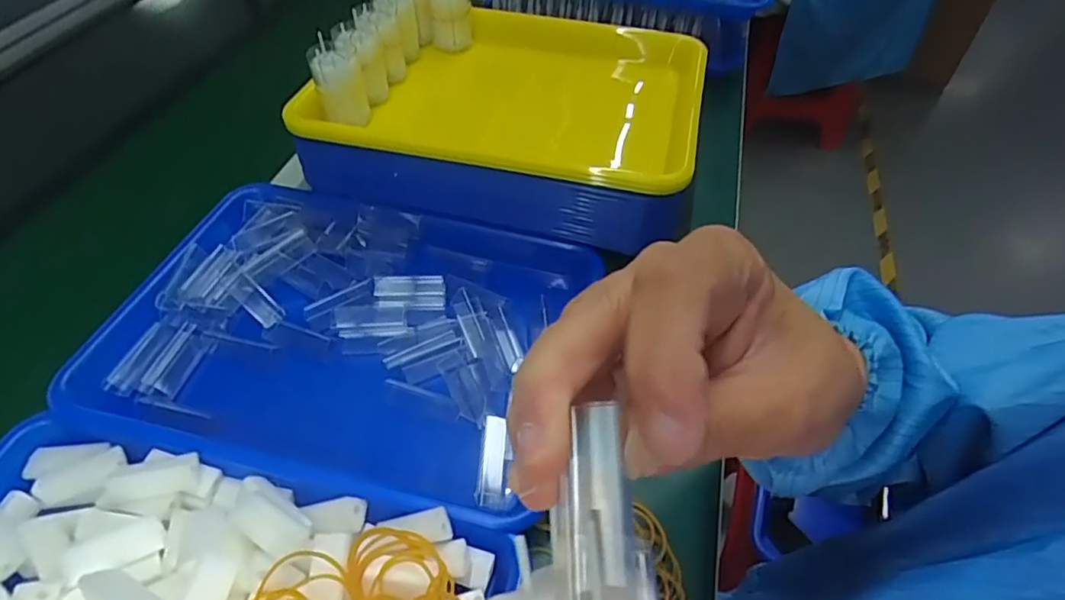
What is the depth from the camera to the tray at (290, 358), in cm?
45.4
